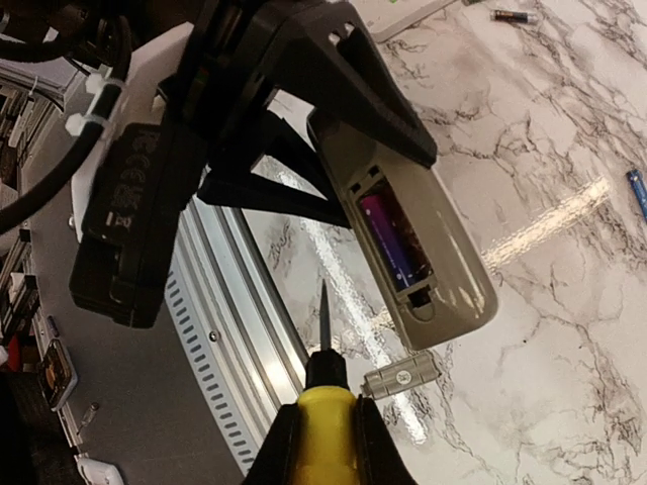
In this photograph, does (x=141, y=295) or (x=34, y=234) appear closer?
(x=141, y=295)

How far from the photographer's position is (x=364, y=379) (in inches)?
10.26

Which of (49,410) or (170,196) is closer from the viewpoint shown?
(170,196)

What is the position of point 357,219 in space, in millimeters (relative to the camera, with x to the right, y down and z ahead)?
(19, -9, 156)

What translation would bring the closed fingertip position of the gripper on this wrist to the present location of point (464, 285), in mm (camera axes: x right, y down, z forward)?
(53, -34, 26)

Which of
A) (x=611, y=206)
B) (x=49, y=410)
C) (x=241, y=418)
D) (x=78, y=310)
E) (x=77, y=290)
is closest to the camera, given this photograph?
(x=77, y=290)

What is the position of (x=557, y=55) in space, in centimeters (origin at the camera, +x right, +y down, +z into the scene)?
(19.8, -15.1, 21.0)

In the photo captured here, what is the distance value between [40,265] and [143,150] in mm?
668

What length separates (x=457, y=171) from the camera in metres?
0.244

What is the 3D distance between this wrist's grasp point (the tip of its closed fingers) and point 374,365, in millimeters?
177

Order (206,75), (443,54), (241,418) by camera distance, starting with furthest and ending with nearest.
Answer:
(241,418) > (443,54) > (206,75)

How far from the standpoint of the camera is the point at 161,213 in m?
0.076

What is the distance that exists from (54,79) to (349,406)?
2.577 ft

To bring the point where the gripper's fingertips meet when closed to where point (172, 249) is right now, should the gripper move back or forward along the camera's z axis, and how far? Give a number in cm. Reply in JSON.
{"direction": "back", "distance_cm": 1.9}

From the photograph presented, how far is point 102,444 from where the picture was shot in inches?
16.32

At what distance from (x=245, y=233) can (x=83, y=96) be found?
481 millimetres

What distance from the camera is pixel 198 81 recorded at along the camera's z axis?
0.364ft

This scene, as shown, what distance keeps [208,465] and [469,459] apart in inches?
10.72

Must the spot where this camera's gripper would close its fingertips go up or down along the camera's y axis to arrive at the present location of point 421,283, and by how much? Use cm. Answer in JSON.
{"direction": "up", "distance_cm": 3.4}

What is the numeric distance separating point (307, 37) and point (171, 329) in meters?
0.342

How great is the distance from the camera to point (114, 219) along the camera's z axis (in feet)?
0.227

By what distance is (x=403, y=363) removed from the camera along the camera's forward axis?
0.812 ft

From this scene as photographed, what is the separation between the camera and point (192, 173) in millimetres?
88

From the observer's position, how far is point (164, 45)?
0.301 ft

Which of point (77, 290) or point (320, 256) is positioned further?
point (320, 256)

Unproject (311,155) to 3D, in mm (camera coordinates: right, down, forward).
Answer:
(-2, -42, 171)

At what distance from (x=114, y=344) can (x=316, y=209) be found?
389 millimetres
